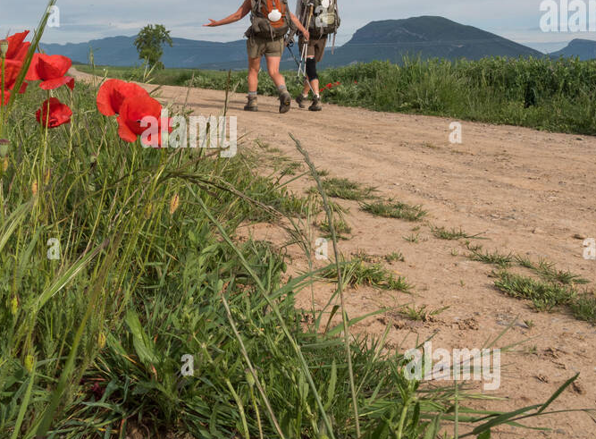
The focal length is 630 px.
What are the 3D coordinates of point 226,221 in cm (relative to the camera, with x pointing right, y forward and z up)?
(-31, 271, -1)

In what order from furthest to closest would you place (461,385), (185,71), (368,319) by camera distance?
(185,71) > (368,319) > (461,385)

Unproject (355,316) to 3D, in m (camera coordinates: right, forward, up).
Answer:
(0.20, 2.43, -0.35)

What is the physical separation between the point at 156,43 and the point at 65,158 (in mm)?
41527

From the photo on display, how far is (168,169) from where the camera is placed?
2063 mm

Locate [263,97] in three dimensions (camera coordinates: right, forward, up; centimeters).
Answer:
(-68, 1205, 236)

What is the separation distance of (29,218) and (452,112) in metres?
8.51

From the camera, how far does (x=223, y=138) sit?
5.67ft

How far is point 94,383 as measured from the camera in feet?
5.32

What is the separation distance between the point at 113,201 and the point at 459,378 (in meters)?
1.10

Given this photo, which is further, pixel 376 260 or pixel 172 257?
pixel 376 260

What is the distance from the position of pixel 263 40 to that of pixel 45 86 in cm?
761

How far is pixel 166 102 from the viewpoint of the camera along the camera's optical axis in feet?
12.3

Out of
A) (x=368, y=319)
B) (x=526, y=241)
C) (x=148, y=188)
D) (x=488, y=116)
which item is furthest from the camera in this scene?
(x=488, y=116)

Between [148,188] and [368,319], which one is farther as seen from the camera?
[368,319]

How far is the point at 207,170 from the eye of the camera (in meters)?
3.03

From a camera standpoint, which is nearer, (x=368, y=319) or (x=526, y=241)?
(x=368, y=319)

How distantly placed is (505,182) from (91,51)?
12.1ft

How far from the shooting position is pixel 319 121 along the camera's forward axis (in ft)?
27.7

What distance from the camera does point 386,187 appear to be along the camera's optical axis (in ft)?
15.3

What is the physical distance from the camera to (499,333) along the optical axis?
235cm

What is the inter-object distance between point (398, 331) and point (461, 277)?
0.78 metres

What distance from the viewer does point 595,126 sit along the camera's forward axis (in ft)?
26.9
